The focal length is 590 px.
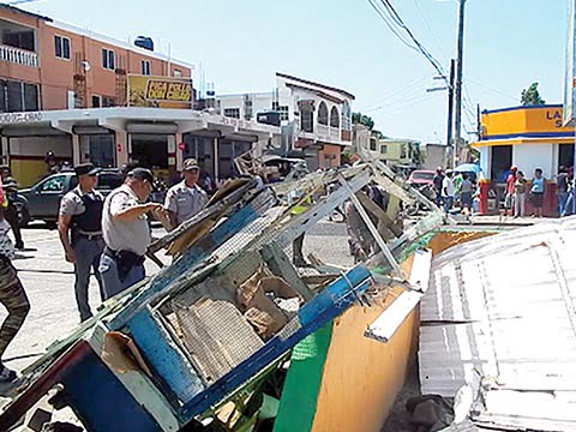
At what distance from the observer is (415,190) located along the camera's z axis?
532 cm

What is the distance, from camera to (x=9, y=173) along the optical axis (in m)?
24.1

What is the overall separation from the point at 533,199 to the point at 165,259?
38.3 ft

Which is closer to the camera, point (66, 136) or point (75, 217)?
point (75, 217)

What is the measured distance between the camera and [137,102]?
23618mm

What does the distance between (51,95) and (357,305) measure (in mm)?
27545

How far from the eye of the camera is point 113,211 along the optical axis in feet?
15.4

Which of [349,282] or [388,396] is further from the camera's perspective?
[388,396]

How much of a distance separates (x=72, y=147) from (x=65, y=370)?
76.2ft

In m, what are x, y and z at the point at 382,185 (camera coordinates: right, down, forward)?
(0.73, -0.24, 4.53)

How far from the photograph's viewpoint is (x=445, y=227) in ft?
22.4

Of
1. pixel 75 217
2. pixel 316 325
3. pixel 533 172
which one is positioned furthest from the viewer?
pixel 533 172

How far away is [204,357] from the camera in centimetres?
288

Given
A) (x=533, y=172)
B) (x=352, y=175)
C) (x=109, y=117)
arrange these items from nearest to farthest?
(x=352, y=175) < (x=533, y=172) < (x=109, y=117)

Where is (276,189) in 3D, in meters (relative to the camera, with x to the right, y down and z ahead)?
(-0.07, -0.17, 3.64)

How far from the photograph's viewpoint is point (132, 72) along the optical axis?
1274 inches

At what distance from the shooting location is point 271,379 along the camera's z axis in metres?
3.32

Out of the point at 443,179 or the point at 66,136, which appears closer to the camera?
the point at 443,179

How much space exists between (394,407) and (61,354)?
2.42 m

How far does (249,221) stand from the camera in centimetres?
363

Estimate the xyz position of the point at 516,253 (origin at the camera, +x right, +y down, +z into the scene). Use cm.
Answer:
(204, 34, 515)

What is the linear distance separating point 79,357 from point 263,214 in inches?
51.4

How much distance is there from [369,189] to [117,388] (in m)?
3.08
